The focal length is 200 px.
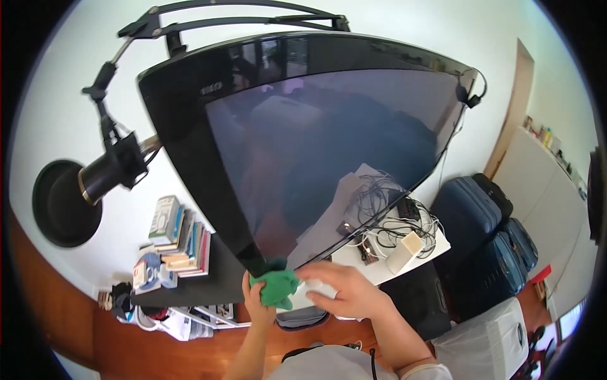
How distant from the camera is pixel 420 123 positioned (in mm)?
1523

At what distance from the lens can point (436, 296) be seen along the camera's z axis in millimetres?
697

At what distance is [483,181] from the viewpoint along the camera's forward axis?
119.7cm

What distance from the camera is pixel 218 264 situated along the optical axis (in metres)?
1.394

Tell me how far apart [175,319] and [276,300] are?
90.0cm

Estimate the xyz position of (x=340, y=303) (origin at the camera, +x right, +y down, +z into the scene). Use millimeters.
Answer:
(48, 158, 250)

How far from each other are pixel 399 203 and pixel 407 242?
350mm

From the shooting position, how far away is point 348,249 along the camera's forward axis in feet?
2.530

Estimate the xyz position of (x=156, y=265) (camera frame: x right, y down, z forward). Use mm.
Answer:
(-795, 369, 748)

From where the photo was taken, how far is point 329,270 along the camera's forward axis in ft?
0.888

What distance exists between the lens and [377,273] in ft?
2.339

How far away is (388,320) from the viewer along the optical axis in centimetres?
24.9

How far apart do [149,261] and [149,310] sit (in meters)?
0.304

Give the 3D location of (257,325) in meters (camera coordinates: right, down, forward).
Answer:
(-0.125, 0.324, 0.395)

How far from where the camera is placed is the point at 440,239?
76.1cm
